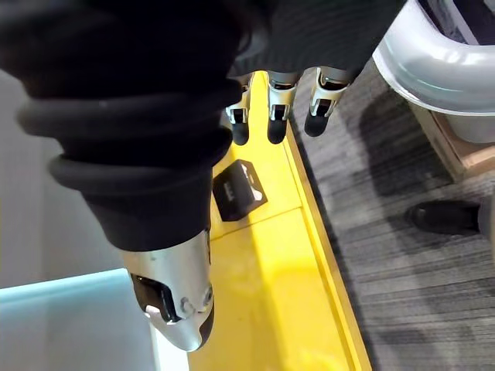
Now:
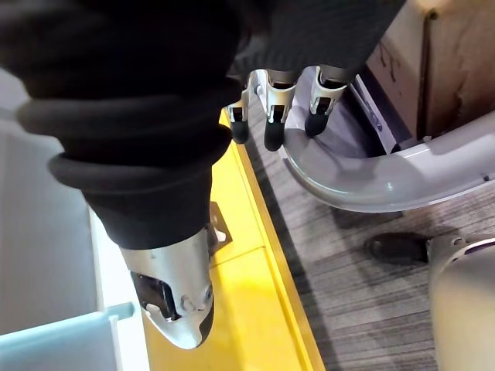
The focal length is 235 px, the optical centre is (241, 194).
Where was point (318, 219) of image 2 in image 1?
[356, 185]
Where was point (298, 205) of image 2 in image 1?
[335, 170]
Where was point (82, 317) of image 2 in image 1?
[116, 271]
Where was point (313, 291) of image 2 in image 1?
[344, 257]
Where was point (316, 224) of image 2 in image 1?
[353, 191]
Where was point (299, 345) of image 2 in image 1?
[335, 304]
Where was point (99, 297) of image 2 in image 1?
hidden
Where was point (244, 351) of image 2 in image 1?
[276, 306]
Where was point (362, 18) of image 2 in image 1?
on the gripper
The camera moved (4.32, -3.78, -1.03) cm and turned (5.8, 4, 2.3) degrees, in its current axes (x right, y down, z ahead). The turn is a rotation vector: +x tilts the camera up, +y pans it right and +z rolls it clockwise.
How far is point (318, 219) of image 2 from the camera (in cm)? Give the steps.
Same point in image 1: (356, 185)
Lens distortion: small
Corrected for the turn = (356, 185) rotated by (-5.8, -4, -2.3) degrees = (336, 205)
Parallax in x = 336 - 318 = 18 px
Pixels from centre = 336 - 241 = 95 px
Depth = (focal length * move right - pixels from centre * move ahead) / parallax = (235 * 4.32 - 95 * (-1.03)) / 18 = (1015.2 - (-97.85)) / 18 = 1113.05 / 18 = 61.8 cm
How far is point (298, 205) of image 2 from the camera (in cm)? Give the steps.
Same point in image 1: (335, 170)
Lens distortion: small
Corrected for the turn = (335, 170) rotated by (-5.8, -4, -2.3) degrees = (315, 191)
Parallax in x = 315 - 298 = 17 px
Pixels from centre = 315 - 241 = 74 px
Depth = (focal length * move right - pixels from centre * move ahead) / parallax = (235 * 4.32 - 74 * (-1.03)) / 17 = (1015.2 - (-76.22)) / 17 = 1091.42 / 17 = 64.2 cm
